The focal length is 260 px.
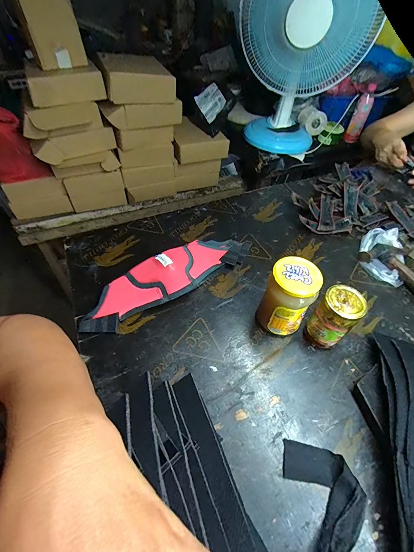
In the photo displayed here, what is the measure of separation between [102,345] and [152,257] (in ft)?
0.592

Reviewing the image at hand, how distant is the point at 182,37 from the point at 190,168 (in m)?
1.330

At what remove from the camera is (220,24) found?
1850 mm

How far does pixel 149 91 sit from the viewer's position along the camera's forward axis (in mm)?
832

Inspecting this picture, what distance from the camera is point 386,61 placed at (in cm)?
99.5

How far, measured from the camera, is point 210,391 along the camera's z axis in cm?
40.8

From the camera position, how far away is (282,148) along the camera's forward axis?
1065 mm

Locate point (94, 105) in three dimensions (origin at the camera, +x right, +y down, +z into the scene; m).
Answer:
(-0.337, -0.511, 0.786)

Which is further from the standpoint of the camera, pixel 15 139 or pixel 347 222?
pixel 15 139

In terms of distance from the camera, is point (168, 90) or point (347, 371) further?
point (168, 90)

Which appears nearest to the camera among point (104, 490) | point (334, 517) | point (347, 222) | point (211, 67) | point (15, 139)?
point (104, 490)

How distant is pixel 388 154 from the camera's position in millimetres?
746

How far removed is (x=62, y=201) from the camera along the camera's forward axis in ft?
3.298

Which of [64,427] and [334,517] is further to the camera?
[334,517]

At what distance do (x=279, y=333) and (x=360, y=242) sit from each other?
0.332m

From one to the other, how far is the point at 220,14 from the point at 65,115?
1.784m

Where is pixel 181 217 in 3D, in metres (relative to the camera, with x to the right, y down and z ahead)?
(-0.065, -0.145, 0.653)

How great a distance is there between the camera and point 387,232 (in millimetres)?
581

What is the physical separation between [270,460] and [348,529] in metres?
0.105

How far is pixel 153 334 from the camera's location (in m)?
0.462

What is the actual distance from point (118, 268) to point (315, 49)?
0.903 meters

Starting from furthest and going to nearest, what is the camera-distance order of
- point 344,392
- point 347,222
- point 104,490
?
point 347,222 > point 344,392 > point 104,490

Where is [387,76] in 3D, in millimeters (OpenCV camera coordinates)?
(712, -785, 1033)
